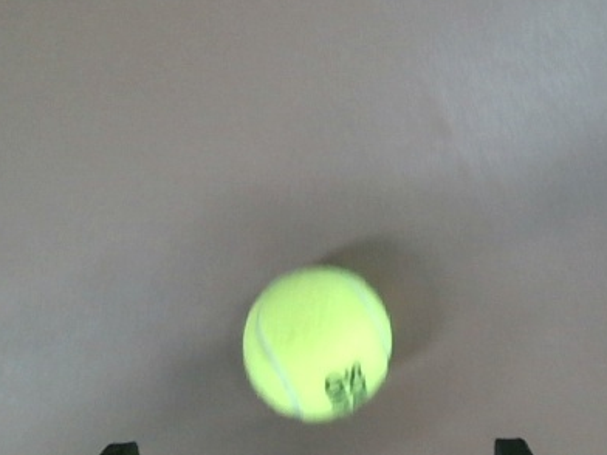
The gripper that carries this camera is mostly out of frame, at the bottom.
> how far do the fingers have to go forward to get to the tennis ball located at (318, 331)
8.5 cm.
